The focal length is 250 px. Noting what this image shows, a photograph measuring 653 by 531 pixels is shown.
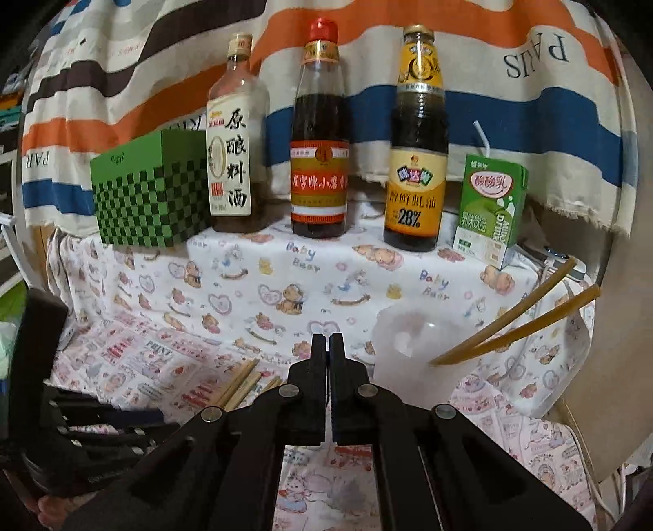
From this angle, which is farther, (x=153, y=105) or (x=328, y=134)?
(x=153, y=105)

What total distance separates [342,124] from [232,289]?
8.69 inches

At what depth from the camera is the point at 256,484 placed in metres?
0.041

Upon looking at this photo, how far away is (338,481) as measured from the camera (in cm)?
15.9

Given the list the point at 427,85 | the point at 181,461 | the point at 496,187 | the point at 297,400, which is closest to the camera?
the point at 181,461

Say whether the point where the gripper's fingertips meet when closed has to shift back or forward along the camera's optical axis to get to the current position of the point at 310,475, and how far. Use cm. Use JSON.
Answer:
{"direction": "forward", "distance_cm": 3.4}

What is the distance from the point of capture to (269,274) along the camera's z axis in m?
0.259

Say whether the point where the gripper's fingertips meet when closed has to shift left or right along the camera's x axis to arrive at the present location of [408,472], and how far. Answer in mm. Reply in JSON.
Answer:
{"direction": "right", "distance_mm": 18}

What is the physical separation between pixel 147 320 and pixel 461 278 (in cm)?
45.6

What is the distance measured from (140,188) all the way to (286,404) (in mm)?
282

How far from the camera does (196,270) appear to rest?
277 millimetres

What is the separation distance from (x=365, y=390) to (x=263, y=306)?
22.0cm

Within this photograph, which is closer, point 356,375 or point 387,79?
point 356,375

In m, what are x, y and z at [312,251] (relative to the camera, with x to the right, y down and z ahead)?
(-0.014, -0.023, 0.242)

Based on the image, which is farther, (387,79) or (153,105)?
(153,105)

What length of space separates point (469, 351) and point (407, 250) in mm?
119

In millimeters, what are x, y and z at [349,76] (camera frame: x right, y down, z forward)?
(28, -239, 230)

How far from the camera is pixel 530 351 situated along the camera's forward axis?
22.0 cm

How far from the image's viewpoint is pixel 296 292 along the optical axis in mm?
265

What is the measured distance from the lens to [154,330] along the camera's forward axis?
1.055 ft

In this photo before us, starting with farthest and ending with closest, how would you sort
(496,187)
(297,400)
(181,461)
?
(496,187) > (297,400) > (181,461)

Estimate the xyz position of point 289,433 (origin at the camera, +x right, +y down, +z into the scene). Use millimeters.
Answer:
(-11, 49, 66)

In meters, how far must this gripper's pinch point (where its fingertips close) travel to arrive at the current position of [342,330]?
0.149

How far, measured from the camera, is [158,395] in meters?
0.217

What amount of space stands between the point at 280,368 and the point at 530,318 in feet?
1.016

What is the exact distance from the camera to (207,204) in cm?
28.9

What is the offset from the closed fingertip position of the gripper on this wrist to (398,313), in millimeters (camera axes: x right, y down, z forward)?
(70, 1, 108)
